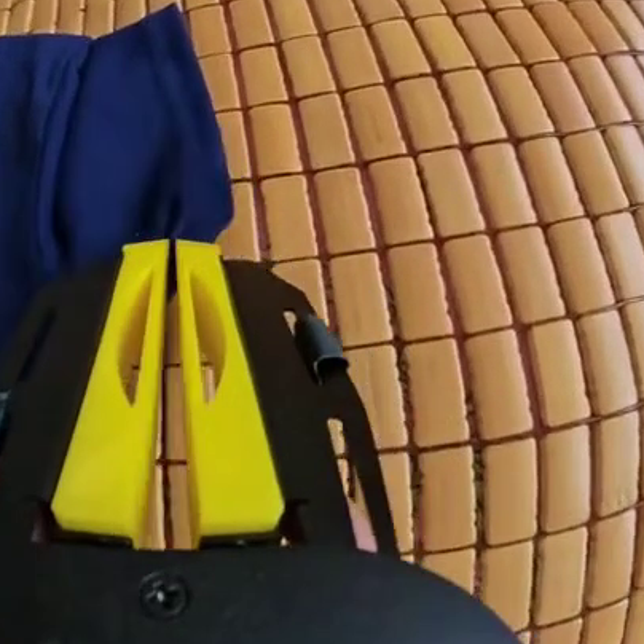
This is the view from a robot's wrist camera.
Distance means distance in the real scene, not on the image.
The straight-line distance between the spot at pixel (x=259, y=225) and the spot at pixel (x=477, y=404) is 12.3 centimetres.
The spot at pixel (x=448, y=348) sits 18.9 centimetres from the camera.
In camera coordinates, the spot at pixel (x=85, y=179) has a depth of 19.0 centimetres.
